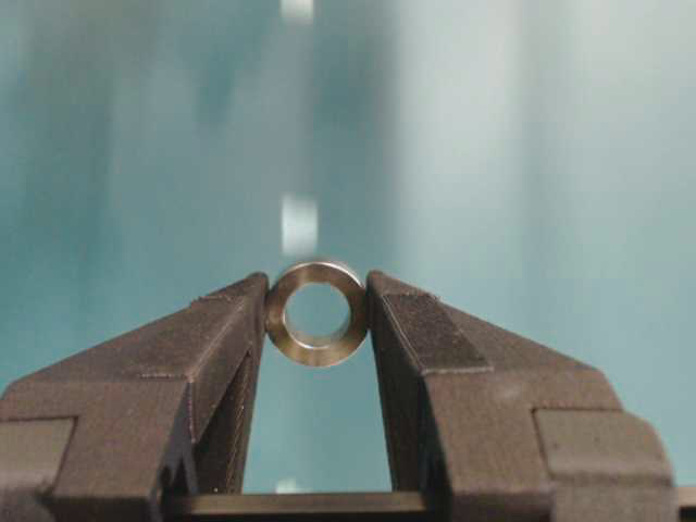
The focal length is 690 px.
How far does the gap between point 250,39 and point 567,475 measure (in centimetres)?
22.1

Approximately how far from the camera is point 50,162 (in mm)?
240

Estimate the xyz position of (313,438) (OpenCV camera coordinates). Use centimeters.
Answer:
(-0.7, 5.8, 21.9)

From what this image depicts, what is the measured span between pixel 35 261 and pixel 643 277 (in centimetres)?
20.8

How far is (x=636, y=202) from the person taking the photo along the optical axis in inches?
9.71

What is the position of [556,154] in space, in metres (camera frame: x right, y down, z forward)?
(0.080, -0.037, 0.250)

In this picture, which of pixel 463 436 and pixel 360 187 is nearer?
pixel 463 436

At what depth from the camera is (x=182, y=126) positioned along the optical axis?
0.806 ft

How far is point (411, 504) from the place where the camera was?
7.0 centimetres

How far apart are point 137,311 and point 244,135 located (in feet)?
0.236

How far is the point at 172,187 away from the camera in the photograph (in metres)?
0.240

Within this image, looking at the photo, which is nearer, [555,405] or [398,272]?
[555,405]

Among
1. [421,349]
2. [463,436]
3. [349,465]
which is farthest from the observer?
[349,465]

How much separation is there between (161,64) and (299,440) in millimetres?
142

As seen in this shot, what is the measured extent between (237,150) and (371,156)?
0.156 ft

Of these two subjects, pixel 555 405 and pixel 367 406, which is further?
pixel 367 406

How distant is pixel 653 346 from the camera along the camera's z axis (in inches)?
9.20

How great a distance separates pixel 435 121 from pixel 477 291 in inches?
2.54

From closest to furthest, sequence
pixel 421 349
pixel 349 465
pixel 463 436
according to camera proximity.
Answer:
pixel 463 436 → pixel 421 349 → pixel 349 465

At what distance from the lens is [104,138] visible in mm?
243

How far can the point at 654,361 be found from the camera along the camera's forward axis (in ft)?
0.762

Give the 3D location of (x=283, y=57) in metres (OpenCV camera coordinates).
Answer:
(-0.019, -0.073, 0.254)

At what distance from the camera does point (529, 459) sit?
0.069 metres
